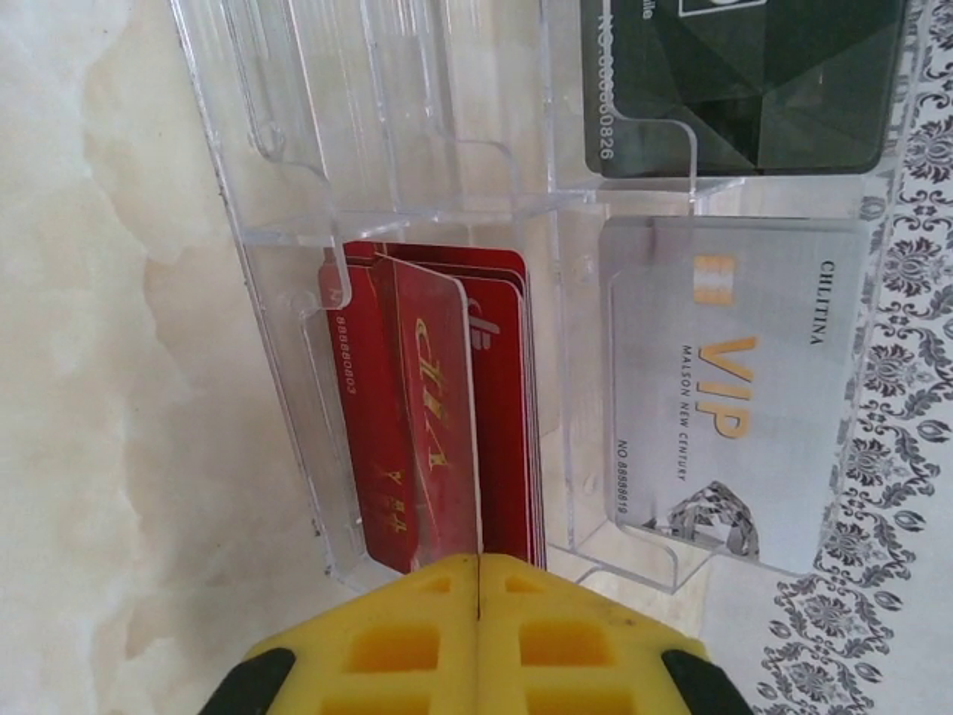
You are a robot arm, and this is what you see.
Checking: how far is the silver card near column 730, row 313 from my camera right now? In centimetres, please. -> 12.7
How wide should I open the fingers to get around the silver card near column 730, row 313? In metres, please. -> 0.052
